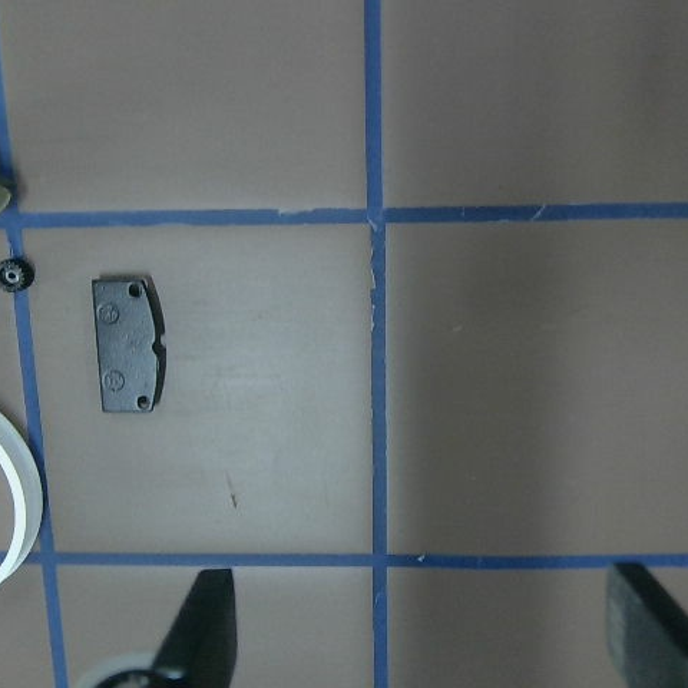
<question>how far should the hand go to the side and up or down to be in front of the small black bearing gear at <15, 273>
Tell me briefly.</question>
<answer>The offset is 242 mm to the left and 76 mm up.</answer>
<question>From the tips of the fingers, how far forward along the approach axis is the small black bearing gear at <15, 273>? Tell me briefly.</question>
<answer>283 mm in the pointing direction.</answer>
